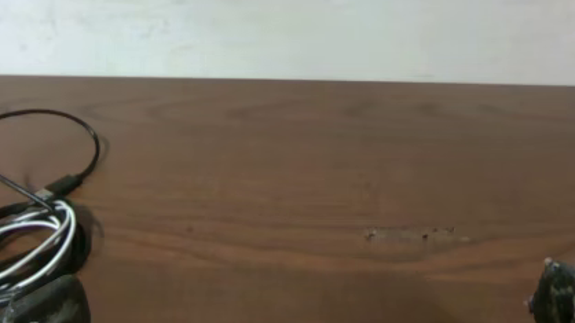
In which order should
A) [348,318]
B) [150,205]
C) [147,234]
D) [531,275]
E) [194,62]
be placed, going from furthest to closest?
[194,62] > [150,205] > [147,234] > [531,275] > [348,318]

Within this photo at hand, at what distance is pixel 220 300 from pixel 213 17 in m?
0.394

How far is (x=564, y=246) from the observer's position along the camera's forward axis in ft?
1.082

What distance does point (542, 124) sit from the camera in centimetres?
48.3

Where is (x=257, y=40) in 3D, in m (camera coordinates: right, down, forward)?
(-0.038, -0.159, 0.584)

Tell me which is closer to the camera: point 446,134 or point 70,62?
point 446,134

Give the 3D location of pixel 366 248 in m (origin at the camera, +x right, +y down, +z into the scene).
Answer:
(0.060, 0.065, 0.337)

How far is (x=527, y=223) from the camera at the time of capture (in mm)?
351

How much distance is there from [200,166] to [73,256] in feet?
0.471

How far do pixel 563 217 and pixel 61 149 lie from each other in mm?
481

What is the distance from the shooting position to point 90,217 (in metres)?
0.379

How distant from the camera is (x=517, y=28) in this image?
1.748ft

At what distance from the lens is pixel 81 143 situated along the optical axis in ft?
1.586

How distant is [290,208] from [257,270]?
7.2 centimetres

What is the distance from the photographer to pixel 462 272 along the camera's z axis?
31.2 centimetres

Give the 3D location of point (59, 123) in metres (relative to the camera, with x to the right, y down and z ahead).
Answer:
(-0.265, -0.045, 0.525)

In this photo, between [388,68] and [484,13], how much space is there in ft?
0.430

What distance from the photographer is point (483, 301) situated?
29.2 centimetres

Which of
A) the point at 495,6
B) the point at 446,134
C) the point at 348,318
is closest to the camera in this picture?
the point at 348,318

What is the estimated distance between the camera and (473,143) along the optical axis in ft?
1.493

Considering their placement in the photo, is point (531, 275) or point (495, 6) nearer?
point (531, 275)

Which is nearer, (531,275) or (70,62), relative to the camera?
(531,275)

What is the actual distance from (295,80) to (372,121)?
5.85 inches
